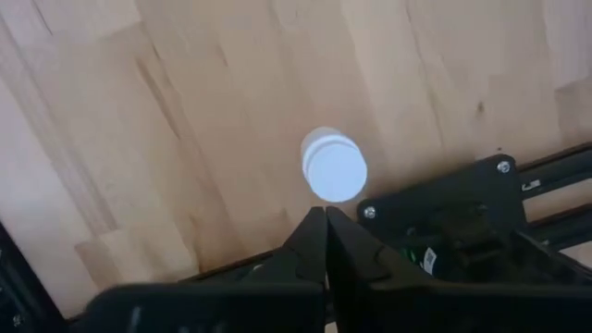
Depth reading at the point at x=393, y=47, in centimeters? About 22.6 centimeters from the camera.
Work out how far the point at x=527, y=142 is from the camera's viewpoint. [centimeters] Looks like 24.3 centimeters.
Checking: how far is the point at x=575, y=167 from my camera right now, in centimeters? 23.2 centimeters.
In the actual world, the point at x=393, y=47 is how far from the point at x=60, y=128, in centimeters? I get 27.5 centimeters.
